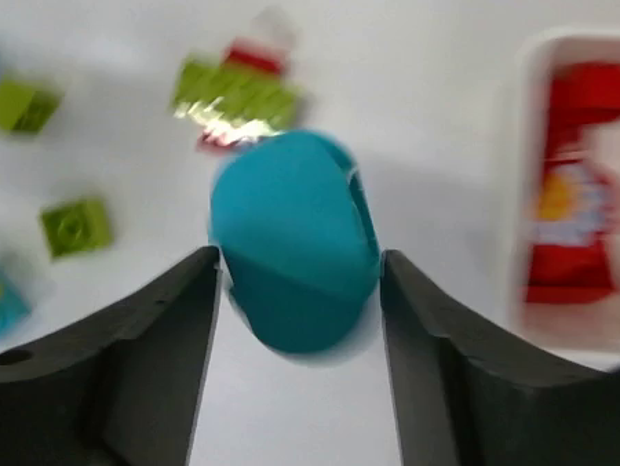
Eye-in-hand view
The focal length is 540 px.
the spot at pixel 135,84 range from camera: 0.326 metres
nearest to cam (the spot at pixel 495,58|the spot at pixel 431,444): the spot at pixel 431,444
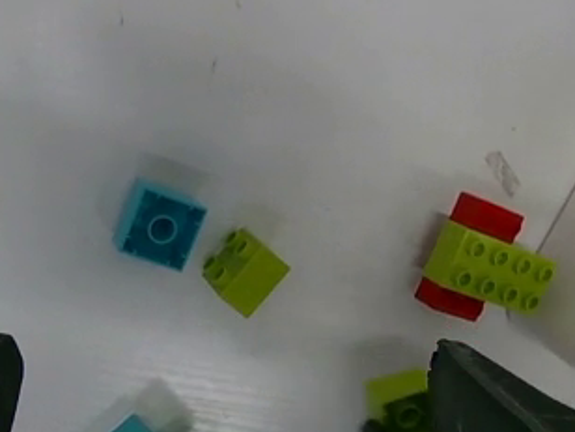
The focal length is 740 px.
the spot at pixel 303,232 range from camera: 0.375 metres
nearest to cam (the spot at pixel 90,186|the spot at pixel 525,98): the spot at pixel 90,186
